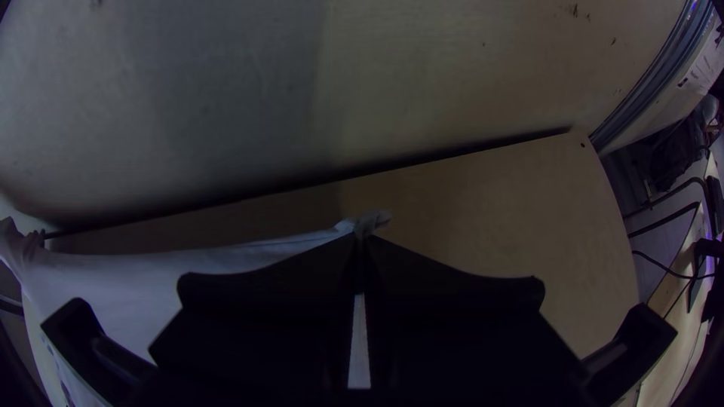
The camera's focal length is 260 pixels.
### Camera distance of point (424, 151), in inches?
Around 8.6 in.

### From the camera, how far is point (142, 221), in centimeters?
It's about 18.9 cm away.

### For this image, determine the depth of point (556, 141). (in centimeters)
21.6 cm, roughly.

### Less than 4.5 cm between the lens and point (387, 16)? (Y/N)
N.

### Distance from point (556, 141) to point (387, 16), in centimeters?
Around 22.9 cm, point to point.

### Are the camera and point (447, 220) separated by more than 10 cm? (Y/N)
Y.

